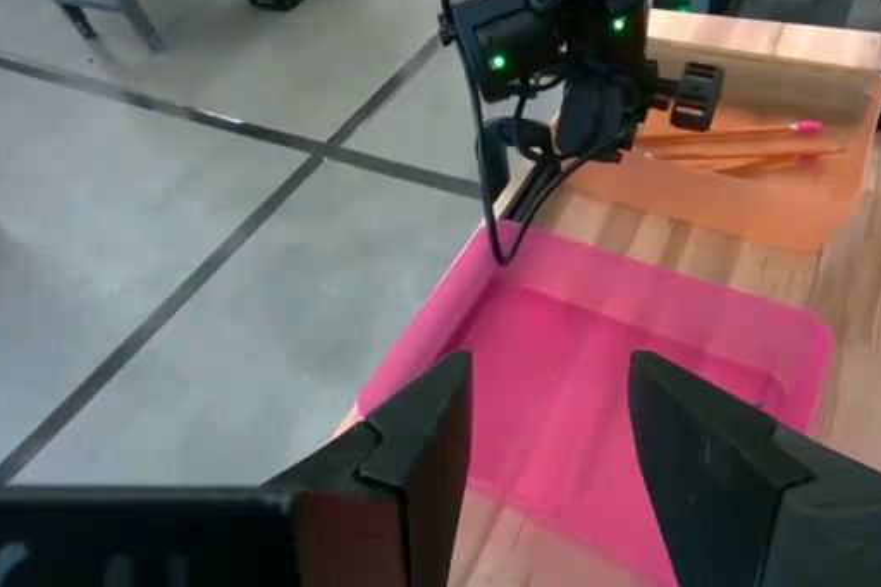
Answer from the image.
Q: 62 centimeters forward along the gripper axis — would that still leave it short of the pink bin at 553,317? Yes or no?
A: no
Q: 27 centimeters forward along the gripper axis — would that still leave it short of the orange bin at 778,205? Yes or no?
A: yes
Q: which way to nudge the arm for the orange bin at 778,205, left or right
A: right
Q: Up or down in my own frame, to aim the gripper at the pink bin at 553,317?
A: down
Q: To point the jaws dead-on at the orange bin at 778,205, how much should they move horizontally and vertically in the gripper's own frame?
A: 20.8 centimeters right, 4.1 centimeters down
